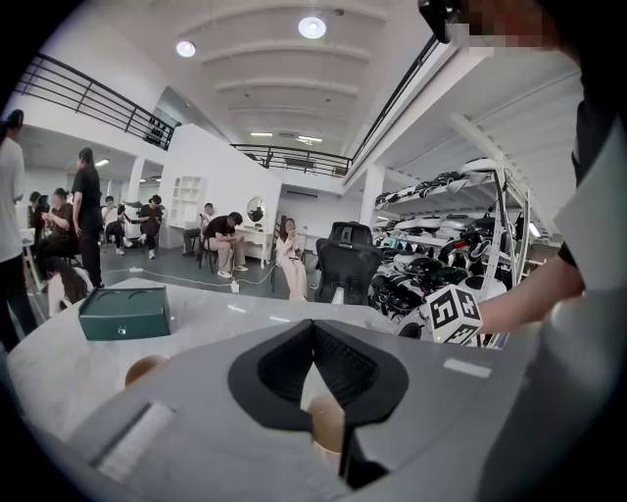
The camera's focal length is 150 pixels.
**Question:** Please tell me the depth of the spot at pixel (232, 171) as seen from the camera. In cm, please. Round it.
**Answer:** 321 centimetres

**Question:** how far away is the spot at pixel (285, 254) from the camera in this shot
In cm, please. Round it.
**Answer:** 218 centimetres

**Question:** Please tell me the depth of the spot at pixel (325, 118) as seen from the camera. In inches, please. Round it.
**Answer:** 208 inches

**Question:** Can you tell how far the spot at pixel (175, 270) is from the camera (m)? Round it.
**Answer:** 2.09 metres

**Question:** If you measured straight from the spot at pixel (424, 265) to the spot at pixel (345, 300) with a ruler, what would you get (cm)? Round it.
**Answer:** 85 centimetres

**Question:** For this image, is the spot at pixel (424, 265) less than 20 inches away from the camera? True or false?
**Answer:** false

